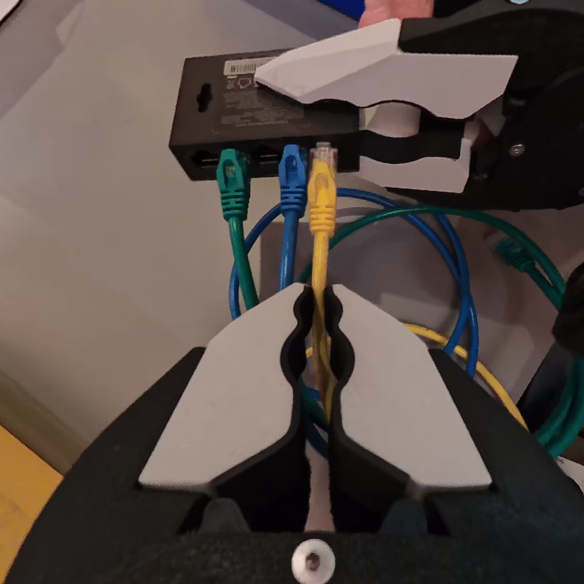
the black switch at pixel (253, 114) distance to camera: 0.16 m
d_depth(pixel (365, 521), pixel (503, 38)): 0.10 m
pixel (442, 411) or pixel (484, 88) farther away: pixel (484, 88)
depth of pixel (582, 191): 0.15 m
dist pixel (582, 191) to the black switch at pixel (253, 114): 0.15 m
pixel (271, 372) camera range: 0.09 m
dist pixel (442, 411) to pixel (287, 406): 0.03 m
